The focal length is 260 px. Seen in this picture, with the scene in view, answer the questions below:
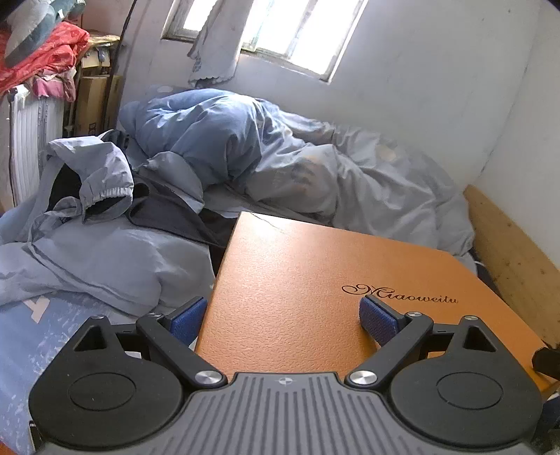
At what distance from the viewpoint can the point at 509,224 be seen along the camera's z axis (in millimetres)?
993

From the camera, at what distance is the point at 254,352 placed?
105 millimetres

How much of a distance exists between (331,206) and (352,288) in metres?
0.772

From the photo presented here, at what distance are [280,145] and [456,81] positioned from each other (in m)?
1.100

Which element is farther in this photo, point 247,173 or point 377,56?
point 377,56

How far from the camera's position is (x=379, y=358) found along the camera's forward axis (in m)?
0.067

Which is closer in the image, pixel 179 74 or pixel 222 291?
pixel 222 291

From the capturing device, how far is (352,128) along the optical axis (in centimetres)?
114.5

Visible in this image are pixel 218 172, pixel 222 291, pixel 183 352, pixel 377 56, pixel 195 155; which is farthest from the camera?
pixel 377 56

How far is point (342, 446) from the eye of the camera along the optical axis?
37mm

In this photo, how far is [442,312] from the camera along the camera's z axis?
0.150 meters

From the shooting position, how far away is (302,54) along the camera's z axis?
110.5 centimetres

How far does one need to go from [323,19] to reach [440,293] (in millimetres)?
1423

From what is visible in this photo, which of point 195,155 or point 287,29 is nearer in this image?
point 195,155

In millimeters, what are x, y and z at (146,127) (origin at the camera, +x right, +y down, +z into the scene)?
(-540, -431, 824)

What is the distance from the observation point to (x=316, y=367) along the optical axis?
4.09 inches

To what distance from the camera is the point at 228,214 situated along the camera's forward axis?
2.487ft

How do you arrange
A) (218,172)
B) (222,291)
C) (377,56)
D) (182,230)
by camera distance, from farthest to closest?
1. (377,56)
2. (218,172)
3. (182,230)
4. (222,291)

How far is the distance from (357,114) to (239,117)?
74.7cm

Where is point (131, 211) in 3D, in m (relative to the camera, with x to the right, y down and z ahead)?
(-0.305, -0.056, 0.442)

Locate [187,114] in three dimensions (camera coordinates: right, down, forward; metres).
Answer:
(-0.348, -0.432, 0.779)

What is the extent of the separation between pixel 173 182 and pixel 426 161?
111.3cm

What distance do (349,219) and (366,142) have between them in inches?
16.02
